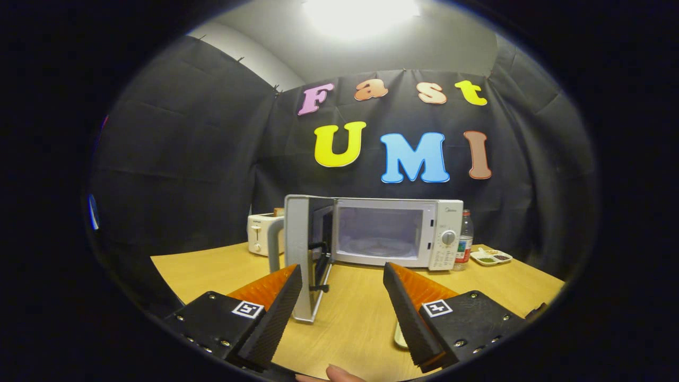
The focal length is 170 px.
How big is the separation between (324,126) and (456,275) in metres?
1.042

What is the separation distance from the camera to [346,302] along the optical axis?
29.3 cm

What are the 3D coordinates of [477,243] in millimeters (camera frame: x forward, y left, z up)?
(640, -648, -254)

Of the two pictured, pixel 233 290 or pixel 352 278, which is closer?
pixel 233 290

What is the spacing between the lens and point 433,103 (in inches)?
29.97

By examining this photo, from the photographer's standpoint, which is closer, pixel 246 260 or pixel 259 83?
pixel 246 260

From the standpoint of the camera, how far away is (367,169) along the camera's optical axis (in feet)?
2.784

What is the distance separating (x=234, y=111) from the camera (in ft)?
2.668

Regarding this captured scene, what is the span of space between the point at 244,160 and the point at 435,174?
109.4 cm

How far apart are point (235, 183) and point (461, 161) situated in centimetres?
124.5

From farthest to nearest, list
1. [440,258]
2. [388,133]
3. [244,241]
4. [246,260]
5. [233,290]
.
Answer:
[244,241]
[388,133]
[246,260]
[440,258]
[233,290]

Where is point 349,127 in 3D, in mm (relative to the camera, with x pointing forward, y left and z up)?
(905, -30, 458)

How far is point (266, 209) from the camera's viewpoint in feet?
3.296

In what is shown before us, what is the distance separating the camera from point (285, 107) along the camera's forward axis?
108.3 centimetres

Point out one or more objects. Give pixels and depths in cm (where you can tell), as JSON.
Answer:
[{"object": "wooden table", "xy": [361, 312], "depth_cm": 25.5}, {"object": "small white divided dish", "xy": [490, 258]}, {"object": "white microwave", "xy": [393, 233], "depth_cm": 49.2}, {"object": "white toaster", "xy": [259, 233], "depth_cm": 53.0}, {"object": "plastic bottle", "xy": [464, 236], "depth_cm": 38.5}]

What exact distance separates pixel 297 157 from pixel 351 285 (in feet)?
2.806

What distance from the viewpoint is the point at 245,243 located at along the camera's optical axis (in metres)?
0.673

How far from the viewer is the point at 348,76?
989mm
